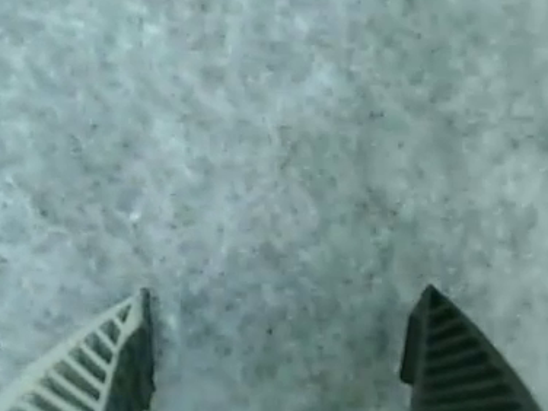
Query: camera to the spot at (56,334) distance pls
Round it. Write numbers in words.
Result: Twelve centimetres
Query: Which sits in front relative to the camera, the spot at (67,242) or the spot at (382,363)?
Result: The spot at (67,242)
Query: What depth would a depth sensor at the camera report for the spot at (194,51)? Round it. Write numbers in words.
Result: Twelve centimetres
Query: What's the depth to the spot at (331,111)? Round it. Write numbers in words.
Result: Thirteen centimetres
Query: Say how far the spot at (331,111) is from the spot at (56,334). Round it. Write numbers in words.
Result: Seven centimetres
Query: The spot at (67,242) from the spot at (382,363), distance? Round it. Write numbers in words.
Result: Seven centimetres
